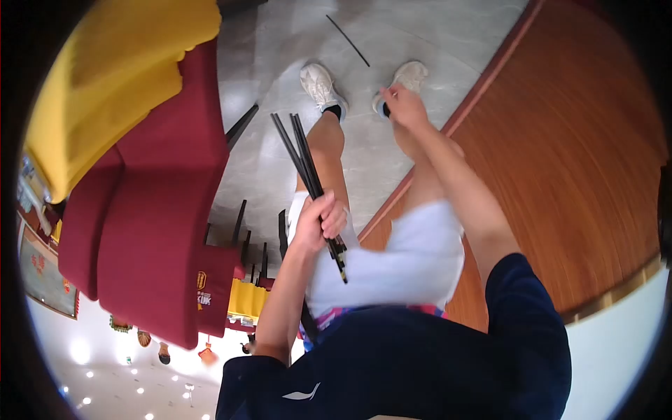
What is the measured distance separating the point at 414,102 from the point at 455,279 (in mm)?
408

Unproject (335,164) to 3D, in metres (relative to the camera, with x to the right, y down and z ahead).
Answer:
(-0.027, -0.115, 0.477)

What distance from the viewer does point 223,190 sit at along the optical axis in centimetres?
134.0

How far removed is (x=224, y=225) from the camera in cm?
169.6

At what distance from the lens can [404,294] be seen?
43.5cm

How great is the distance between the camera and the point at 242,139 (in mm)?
988

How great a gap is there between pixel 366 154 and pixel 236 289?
4.867 feet

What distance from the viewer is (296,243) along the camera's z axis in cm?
36.2

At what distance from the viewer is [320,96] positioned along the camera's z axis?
0.71 meters

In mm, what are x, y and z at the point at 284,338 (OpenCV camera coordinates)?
(-123, 242, 356)

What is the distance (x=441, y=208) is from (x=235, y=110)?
943 millimetres

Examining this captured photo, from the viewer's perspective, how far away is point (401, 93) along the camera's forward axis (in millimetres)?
397

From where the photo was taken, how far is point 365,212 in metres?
1.58

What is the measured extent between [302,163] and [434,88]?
0.76 metres

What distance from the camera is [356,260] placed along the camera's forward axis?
16.42 inches

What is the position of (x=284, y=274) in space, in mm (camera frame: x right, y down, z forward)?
(-115, 109, 371)
